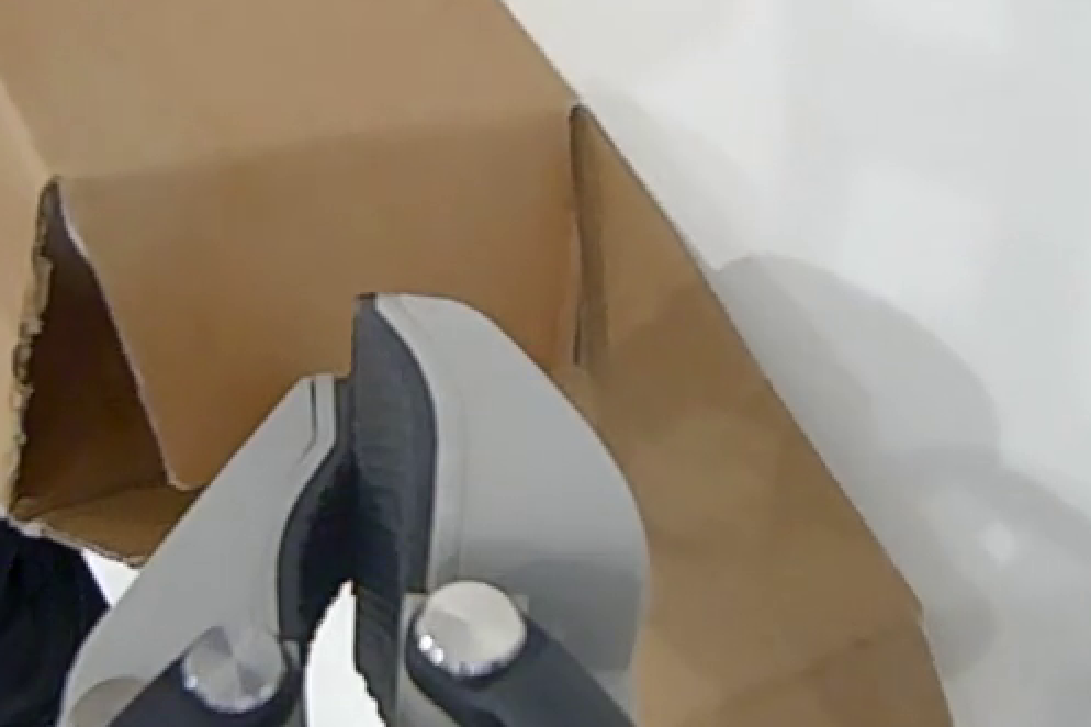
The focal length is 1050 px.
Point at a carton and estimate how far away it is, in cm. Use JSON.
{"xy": [172, 73], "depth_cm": 12.8}
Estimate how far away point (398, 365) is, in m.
0.109
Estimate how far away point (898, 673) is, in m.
0.126
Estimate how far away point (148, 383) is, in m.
0.125
